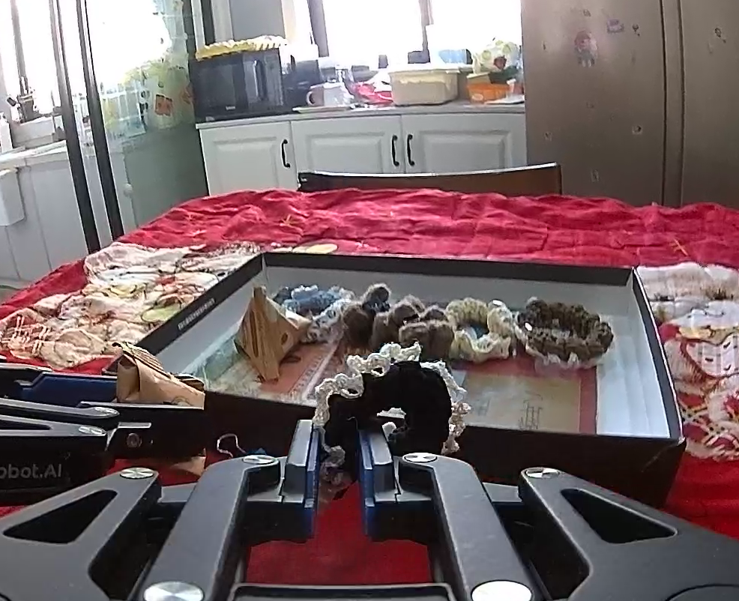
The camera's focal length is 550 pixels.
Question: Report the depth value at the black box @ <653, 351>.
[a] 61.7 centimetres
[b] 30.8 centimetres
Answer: b

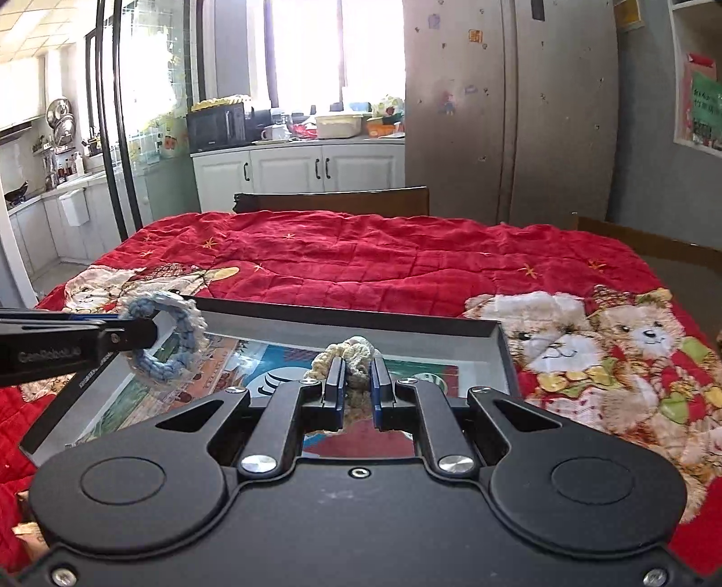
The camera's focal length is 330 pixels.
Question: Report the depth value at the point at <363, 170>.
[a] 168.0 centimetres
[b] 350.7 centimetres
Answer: a

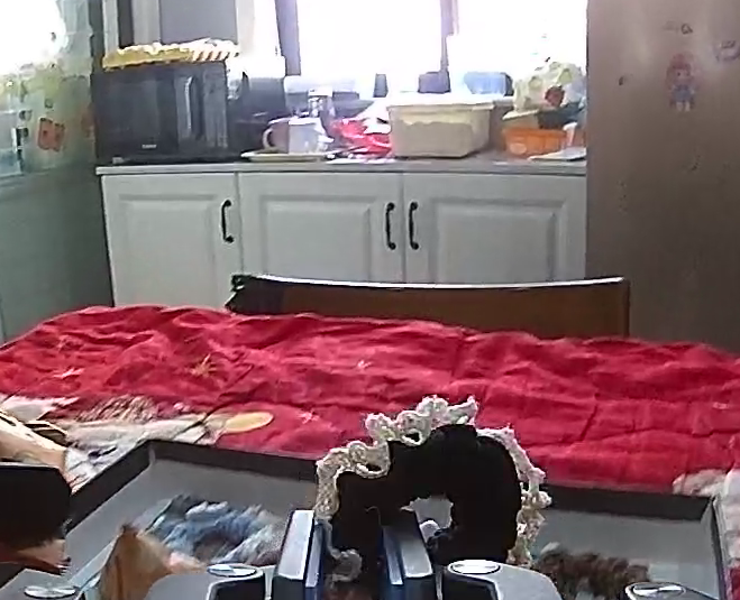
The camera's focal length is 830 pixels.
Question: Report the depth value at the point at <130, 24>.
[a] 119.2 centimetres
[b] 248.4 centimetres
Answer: b

